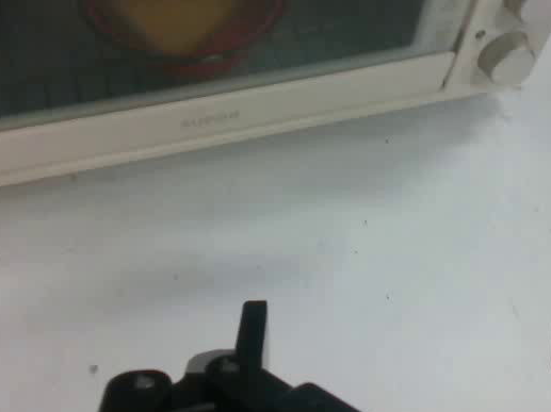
1. Give an estimate of the distance between the surface at 67,353 and the surface at 344,236. Answer in inches. Roughly is fine.
8
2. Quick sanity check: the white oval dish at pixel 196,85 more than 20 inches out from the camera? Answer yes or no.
No white oval dish in this image
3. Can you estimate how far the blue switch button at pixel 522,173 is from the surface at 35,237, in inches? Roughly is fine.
Not found
4. Where in the image can you see the red dish?
177,1
